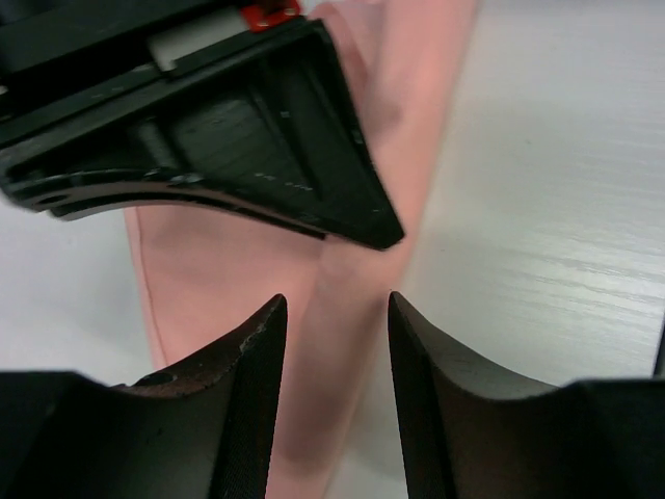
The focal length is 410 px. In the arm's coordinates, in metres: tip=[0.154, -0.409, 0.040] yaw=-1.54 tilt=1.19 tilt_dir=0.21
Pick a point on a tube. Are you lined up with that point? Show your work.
Tube: pixel (343, 343)
Where the gripper would land if lowered vertically: (354, 308)
Offset right in the image ≈ -0.006 m
Offset up in the image ≈ -0.014 m
Image right, in the arm's axes = (cos(yaw), sin(yaw)) = (cos(-1.54), sin(-1.54)) = (0.031, -1.000)
Image up, in the arm's axes = (-sin(yaw), cos(yaw)) = (1.000, 0.031)
Move = offset right × image right + offset up × image up = -0.006 × (0.031, -1.000) + (-0.014) × (1.000, 0.031) = (-0.014, 0.006) m
Target = tip + move = (0.154, -0.409) + (-0.014, 0.006) = (0.140, -0.403) m
Distance to move = √((-0.014)² + 0.006²) = 0.015 m
Lined up (within 0.02 m)? 0.015 < 0.02, so yes
